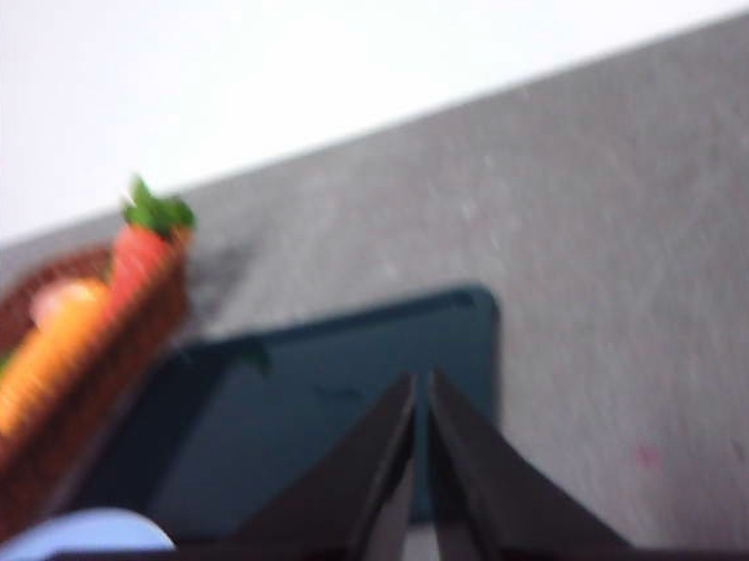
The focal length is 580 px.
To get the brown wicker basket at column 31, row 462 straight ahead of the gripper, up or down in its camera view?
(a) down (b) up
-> (a)
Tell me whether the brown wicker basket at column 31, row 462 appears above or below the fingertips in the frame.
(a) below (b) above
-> (a)
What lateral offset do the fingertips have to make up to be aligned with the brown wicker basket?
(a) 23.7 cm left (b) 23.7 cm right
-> (a)
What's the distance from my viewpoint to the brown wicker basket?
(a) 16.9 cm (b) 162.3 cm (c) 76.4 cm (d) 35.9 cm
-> (d)
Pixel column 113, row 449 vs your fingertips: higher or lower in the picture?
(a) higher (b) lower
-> (b)
